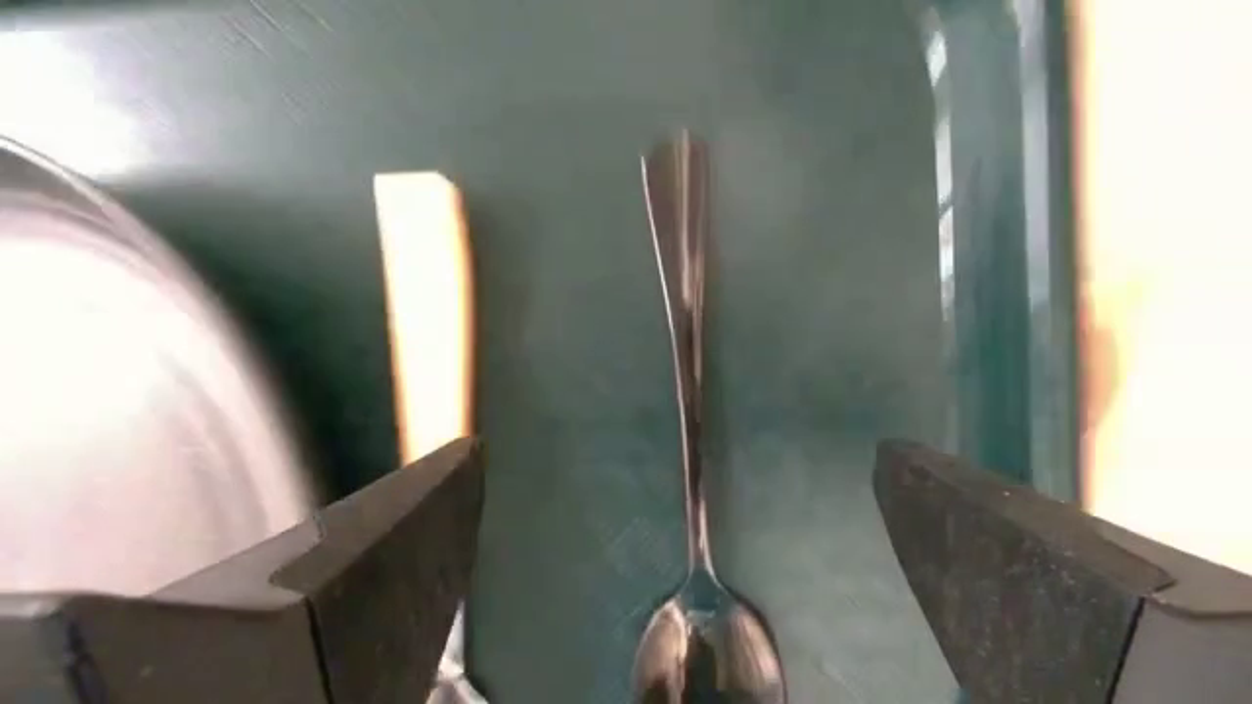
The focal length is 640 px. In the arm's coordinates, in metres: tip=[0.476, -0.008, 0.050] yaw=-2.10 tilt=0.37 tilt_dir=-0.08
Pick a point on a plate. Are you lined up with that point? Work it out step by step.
Plate: pixel (116, 431)
Going straight down, the gripper lands at: (704, 430)
Gap right in the picture ≈ -0.167 m
Gap up in the picture ≈ -0.003 m
Picture right, in the arm's axes = (cos(yaw), sin(yaw)) = (cos(-2.10), sin(-2.10)) = (-0.505, -0.863)
Picture up, in the arm's axes = (-sin(yaw), cos(yaw)) = (0.863, -0.505)
Move = gap right × picture right + gap up × picture up = -0.167 × (-0.505, -0.863) + (-0.003) × (0.863, -0.505) = (0.082, 0.146) m
Goal = tip + move = (0.476, -0.008) + (0.082, 0.146) = (0.558, 0.138) m
Length of the move = √(0.082² + 0.146²) = 0.167 m
Lined up (within 0.02 m)? 0.167 ≥ 0.02, so no
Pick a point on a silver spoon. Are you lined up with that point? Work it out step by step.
Silver spoon: pixel (681, 374)
Going straight down, the gripper lands at: (704, 430)
Gap right in the picture ≈ -0.006 m
Gap up in the picture ≈ 0.014 m
Picture right, in the arm's axes = (cos(yaw), sin(yaw)) = (cos(-2.10), sin(-2.10)) = (-0.505, -0.863)
Picture up, in the arm's axes = (-sin(yaw), cos(yaw)) = (0.863, -0.505)
Move = gap right × picture right + gap up × picture up = -0.006 × (-0.505, -0.863) + 0.014 × (0.863, -0.505) = (0.015, -0.002) m
Goal = tip + move = (0.476, -0.008) + (0.015, -0.002) = (0.491, -0.010) m
Length of the move = √(0.015² + (-0.002)²) = 0.015 m
Lined up (within 0.02 m)? 0.015 < 0.02, so yes
